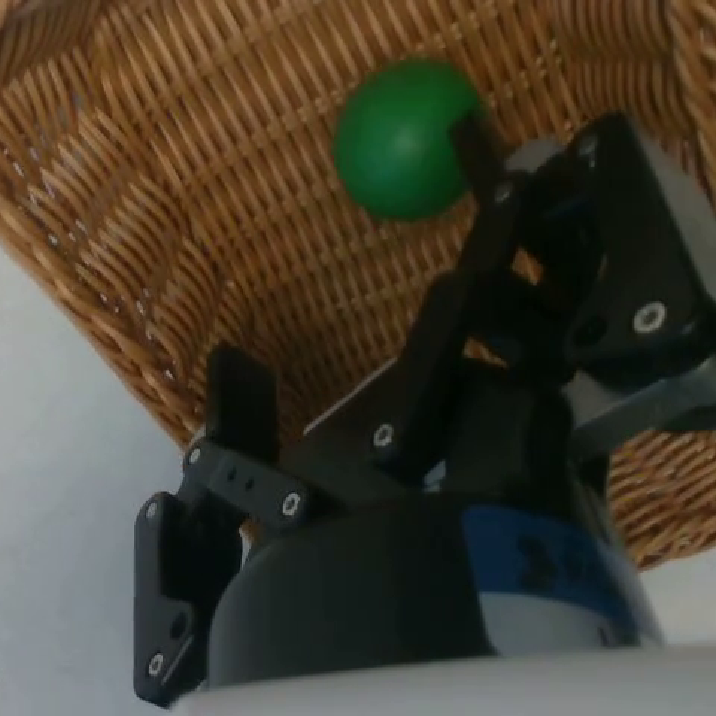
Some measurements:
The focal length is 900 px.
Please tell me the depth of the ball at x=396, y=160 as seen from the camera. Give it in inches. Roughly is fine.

The camera sees the ball at x=396, y=160 at a depth of 10 inches.

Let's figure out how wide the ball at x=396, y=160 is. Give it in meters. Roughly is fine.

Edge to edge, the ball at x=396, y=160 spans 0.03 meters.

